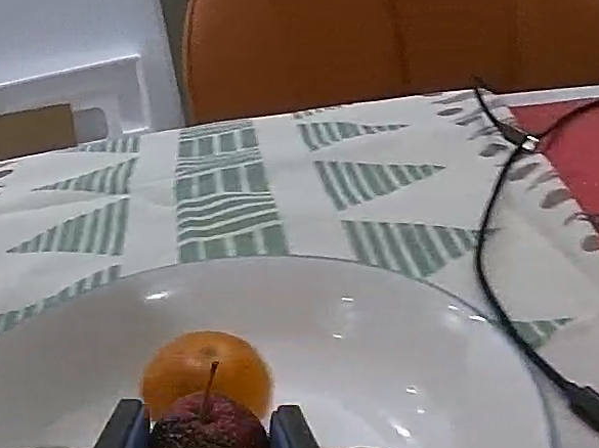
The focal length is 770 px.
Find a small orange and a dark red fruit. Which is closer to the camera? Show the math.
Small orange: pixel (179, 367), depth ≈ 24.4 cm
Dark red fruit: pixel (207, 446), depth ≈ 12.0 cm
Depths: 12.0 < 24.4
Closer: dark red fruit
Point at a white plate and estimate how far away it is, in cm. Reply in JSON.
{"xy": [384, 358], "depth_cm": 25.3}
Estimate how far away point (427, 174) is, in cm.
42.4
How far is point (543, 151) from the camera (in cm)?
44.2
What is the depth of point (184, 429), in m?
0.122
